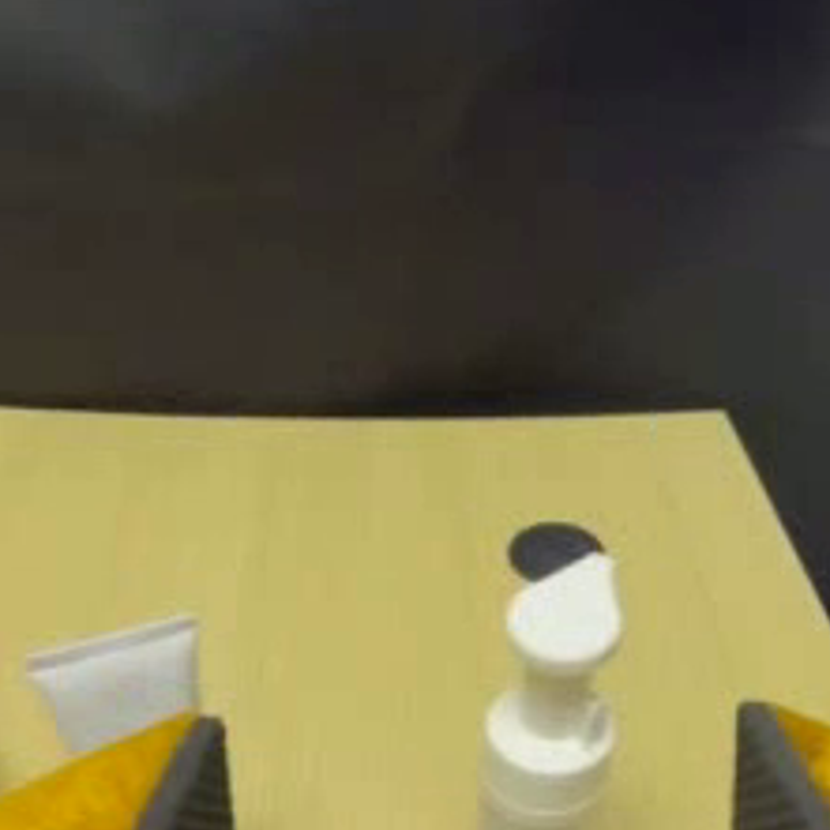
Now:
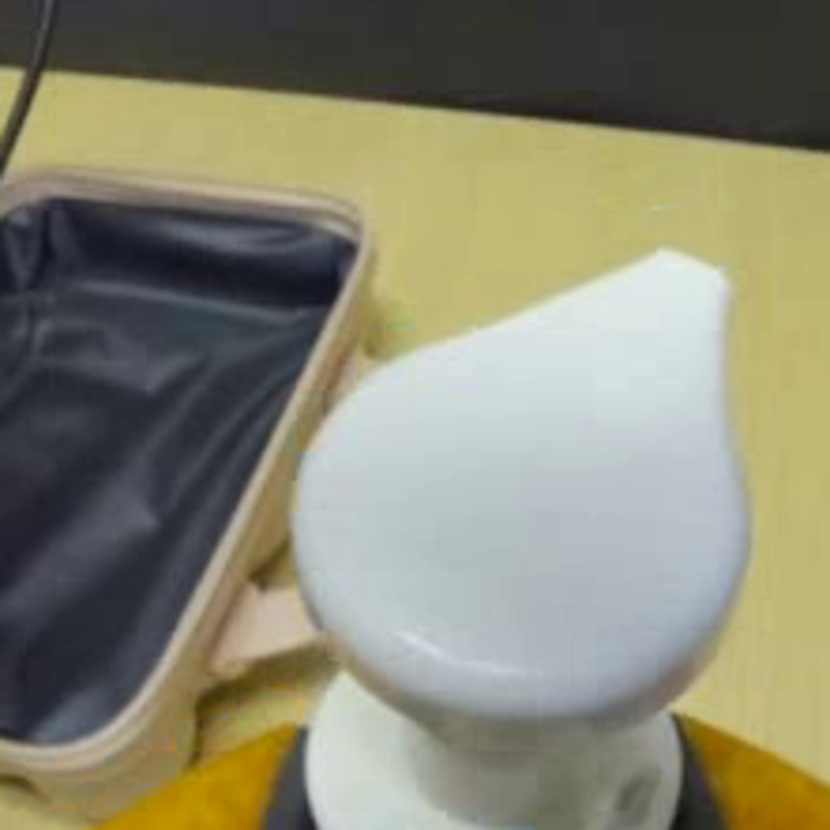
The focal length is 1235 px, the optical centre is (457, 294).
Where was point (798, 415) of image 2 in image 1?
[322, 684]
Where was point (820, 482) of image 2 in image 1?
[342, 748]
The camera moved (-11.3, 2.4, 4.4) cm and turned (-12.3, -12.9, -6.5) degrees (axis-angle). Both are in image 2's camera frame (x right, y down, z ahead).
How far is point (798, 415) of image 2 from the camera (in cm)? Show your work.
Match in image 1: (322, 684)
Lens distortion: too large to triangulate
Depth by eye ≈ 58.4 cm
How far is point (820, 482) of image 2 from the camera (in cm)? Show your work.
Match in image 1: (342, 748)
Lens distortion: too large to triangulate
Depth by eye ≈ 54.7 cm
